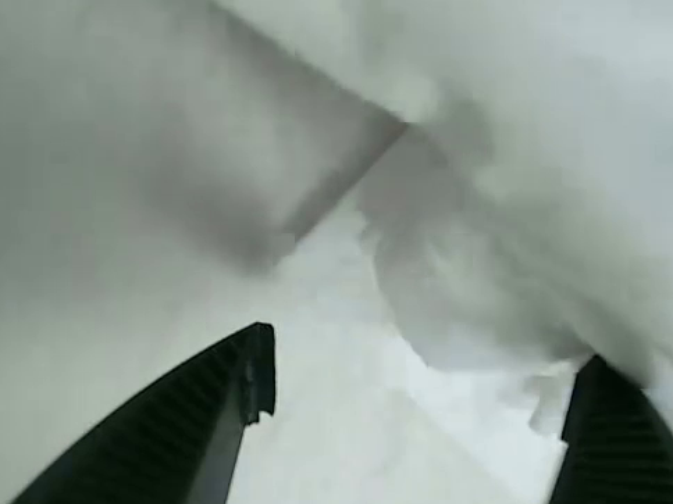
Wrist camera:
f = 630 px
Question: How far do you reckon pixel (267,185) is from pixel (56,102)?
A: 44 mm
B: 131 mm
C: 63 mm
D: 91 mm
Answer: A

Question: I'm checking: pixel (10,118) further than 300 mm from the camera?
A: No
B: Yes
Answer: A

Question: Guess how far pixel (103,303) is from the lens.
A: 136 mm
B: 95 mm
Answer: A

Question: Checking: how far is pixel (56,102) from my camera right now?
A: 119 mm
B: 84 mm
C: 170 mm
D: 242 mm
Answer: A

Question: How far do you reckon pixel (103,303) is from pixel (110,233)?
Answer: 17 mm.

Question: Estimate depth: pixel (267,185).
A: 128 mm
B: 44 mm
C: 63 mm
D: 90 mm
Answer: A

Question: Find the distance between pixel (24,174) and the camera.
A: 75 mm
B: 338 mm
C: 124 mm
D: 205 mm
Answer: C

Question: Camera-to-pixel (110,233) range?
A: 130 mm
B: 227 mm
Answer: A

